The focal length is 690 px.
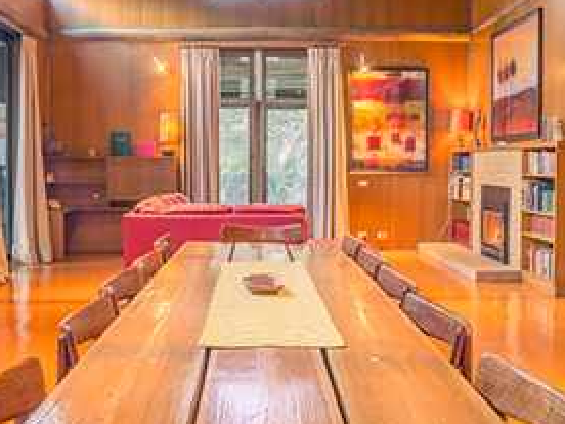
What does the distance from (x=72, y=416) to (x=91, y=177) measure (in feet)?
28.0

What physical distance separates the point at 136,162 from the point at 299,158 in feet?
7.75

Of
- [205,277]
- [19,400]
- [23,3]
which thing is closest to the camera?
[19,400]

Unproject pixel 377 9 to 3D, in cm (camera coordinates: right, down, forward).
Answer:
(126, -284, 980)

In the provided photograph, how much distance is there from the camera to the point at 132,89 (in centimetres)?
965

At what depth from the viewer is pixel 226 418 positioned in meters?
1.32

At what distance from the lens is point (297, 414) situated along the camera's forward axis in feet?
4.46

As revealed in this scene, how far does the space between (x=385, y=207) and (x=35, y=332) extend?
6095 mm

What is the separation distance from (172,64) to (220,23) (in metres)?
0.88

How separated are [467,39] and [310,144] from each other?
2577 millimetres

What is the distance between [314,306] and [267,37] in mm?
7924

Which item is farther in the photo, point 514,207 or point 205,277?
point 514,207

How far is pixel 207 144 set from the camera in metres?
9.68

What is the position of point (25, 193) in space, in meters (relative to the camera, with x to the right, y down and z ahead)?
(-3.21, -0.23, 8.25)

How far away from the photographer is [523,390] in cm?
157

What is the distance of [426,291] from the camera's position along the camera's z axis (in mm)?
6613

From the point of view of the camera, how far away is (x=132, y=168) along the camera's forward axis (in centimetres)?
927

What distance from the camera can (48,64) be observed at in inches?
371

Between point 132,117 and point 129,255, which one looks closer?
point 129,255

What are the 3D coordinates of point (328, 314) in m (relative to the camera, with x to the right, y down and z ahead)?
(0.13, 0.31, 2.22)

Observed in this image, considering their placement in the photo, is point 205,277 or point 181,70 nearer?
point 205,277

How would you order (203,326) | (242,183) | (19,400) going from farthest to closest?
(242,183) > (203,326) > (19,400)

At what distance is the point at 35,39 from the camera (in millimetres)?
8877
